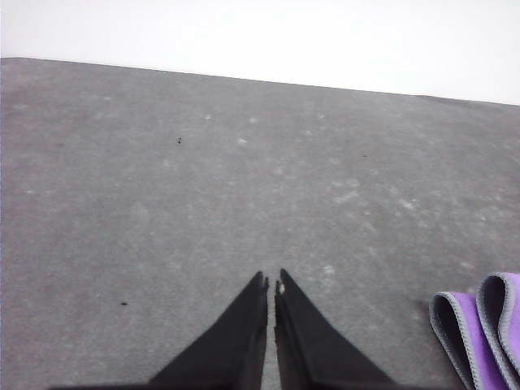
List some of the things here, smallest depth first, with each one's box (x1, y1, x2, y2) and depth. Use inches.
1. purple folded cloth: [477, 272, 520, 390]; 9.6 in
2. purple folded cloth: [430, 292, 507, 390]; 10.1 in

